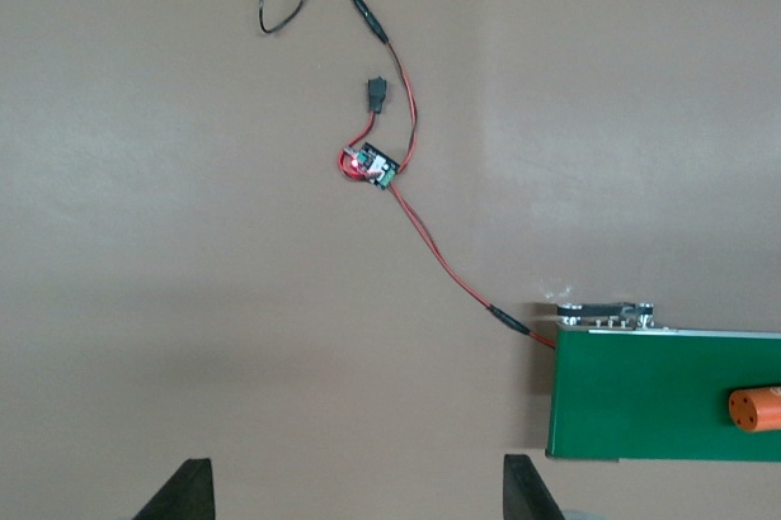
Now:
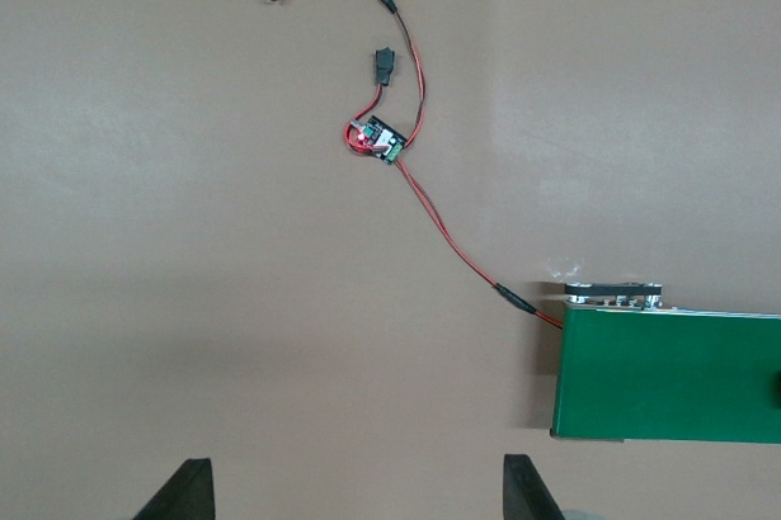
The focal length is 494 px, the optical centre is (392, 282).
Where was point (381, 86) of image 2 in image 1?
[374, 114]
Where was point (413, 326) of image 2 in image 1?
[408, 348]
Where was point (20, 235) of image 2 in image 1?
[21, 262]
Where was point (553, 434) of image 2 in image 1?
[548, 454]
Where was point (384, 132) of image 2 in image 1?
[377, 158]
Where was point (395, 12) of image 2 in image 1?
[387, 42]
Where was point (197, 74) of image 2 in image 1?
[194, 104]
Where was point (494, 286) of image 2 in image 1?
[488, 307]
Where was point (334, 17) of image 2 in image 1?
[327, 47]
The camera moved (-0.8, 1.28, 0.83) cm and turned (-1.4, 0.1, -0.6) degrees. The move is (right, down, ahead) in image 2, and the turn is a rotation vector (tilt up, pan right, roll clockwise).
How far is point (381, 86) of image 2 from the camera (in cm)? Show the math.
Match in image 1: (374, 114)
Lens distortion: small
Without the rotation = (374, 114) rotated by (1.4, -0.1, 0.6) degrees = (375, 100)
Parallax in y = 100 - 86 = 14 px
Pixels from centre = 100 - 282 = -182 px
Depth = (focal length · move down - pixels from centre · move ahead) / parallax = (494 · 1.28 - (-182) · 0.83) / 14 = (632.32 - (-151.06)) / 14 = 783.38 / 14 = 56.0 cm
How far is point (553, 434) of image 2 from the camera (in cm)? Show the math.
Match in image 1: (548, 454)
Lens distortion: small
Without the rotation = (548, 454) rotated by (1.4, -0.1, 0.6) degrees = (544, 442)
Parallax in x = 544 - 553 = -9 px, too small to triangulate
Depth ≈ 56.3 cm
